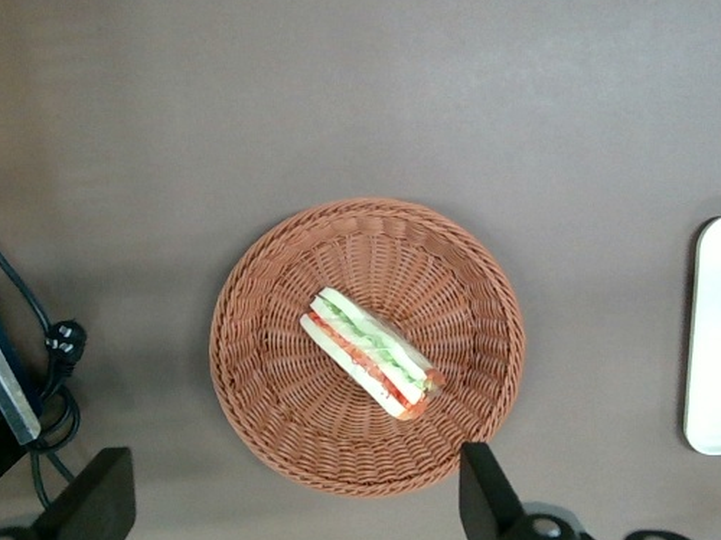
Calculate the distance from the basket at pixel (x=280, y=416) to the sandwich at pixel (x=369, y=352). Report lengths in m. 0.15 m.
Give your best guess for how wide the basket is. Report lengths in m. 0.29 m.
Teleop here, how wide is the sandwich so I can set the jaws? Report lengths in m. 0.05 m.
Please report the distance between the lens and the sandwich. Report lengths in m. 0.48 m.
Estimate depth: the basket. Report lengths in m. 0.57 m.
